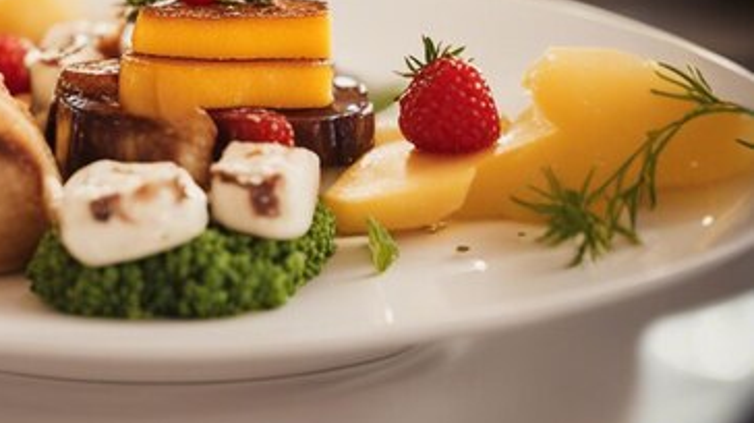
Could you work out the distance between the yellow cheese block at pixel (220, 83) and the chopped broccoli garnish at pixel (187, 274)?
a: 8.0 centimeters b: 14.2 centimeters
a

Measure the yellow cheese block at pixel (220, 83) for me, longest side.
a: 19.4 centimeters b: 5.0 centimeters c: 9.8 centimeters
b

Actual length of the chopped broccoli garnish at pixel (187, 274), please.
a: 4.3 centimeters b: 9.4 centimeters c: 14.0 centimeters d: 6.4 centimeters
d

